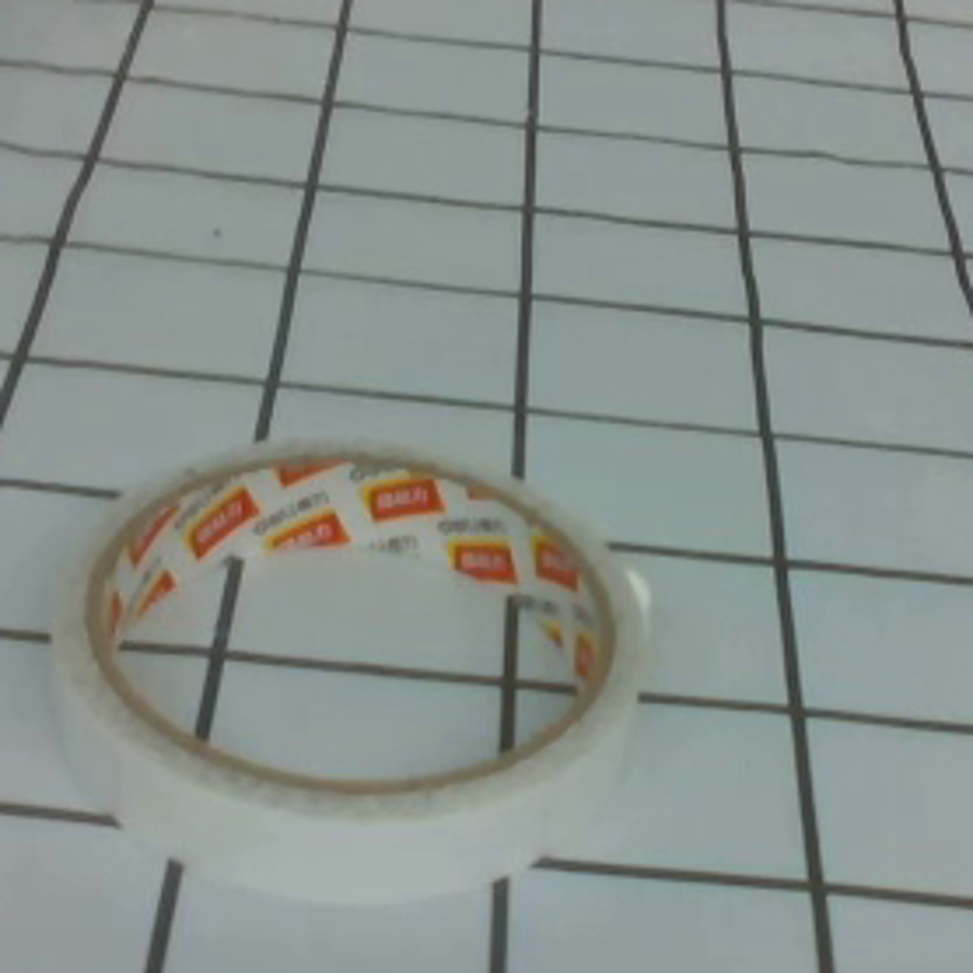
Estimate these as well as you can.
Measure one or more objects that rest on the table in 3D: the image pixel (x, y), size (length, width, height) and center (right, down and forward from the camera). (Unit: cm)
white tape roll: [222, 817]; [8.8, 8.7, 1.8]; [-2.1, 2.8, 33.0] cm

